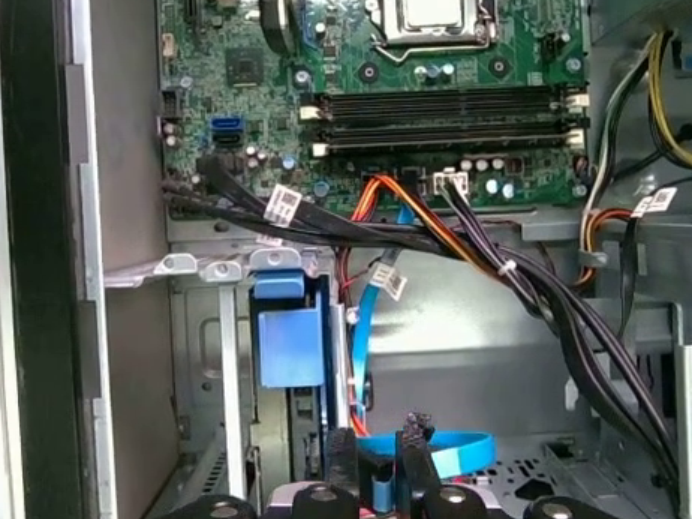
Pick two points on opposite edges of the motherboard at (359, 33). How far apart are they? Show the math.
Real size ≈ 24.3 cm
Opposite edges: (161, 33), (581, 33)
Size in pixels = 581 - 161 = 420 px
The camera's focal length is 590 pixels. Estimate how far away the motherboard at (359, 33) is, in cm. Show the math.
Depth = focal length × real size / size in pixels = 590 × 24.3 / 420 = 34.1 cm
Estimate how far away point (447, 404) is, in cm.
36.0
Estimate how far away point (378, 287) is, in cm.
31.0
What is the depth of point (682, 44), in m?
0.350
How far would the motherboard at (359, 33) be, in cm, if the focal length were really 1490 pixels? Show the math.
Depth = focal length × real size / size in pixels = 1490 × 24.3 / 420 = 86.2 cm
